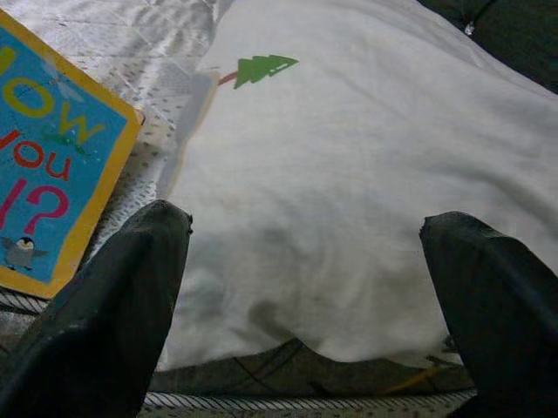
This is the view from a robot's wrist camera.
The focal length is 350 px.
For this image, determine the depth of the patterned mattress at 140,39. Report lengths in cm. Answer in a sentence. The depth at the patterned mattress at 140,39 is 54.2 centimetres.
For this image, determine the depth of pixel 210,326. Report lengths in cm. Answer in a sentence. The depth at pixel 210,326 is 21.0 centimetres.
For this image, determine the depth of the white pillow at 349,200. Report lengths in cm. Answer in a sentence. The depth at the white pillow at 349,200 is 19.2 centimetres.
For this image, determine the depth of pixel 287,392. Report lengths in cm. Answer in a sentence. The depth at pixel 287,392 is 27.0 centimetres.
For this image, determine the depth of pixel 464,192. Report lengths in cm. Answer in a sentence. The depth at pixel 464,192 is 19.5 centimetres.
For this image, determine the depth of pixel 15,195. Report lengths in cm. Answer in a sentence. The depth at pixel 15,195 is 23.9 centimetres.
